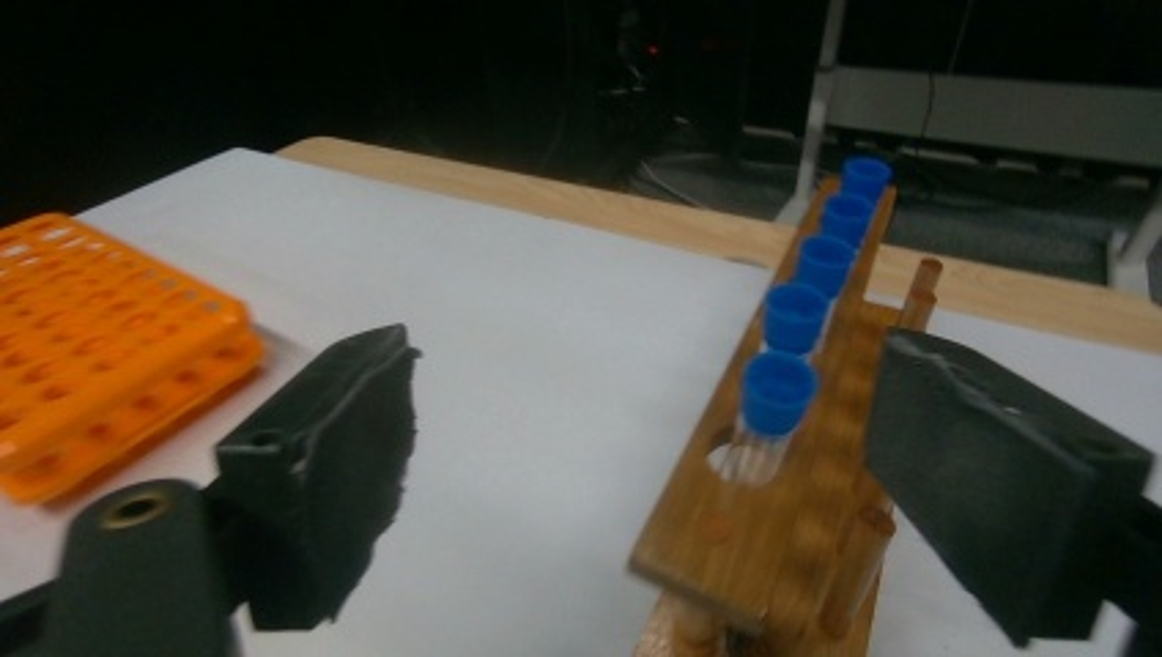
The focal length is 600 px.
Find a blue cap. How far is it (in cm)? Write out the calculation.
Location: (779, 381)
Opposite edges: (779, 354), (779, 436)
Size in the image = 436 − 354 = 82 px
True size ≈ 1.9 cm
Depth = focal length × true size / size in the image = 600 × 1.9 / 82 = 13.9 cm
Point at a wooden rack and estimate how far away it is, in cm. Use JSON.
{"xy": [760, 554], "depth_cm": 14.7}
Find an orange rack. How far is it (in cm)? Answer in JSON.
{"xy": [127, 340], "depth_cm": 29.5}
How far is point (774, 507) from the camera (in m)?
0.16
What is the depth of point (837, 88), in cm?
151.5
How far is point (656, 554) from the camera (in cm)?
15.0
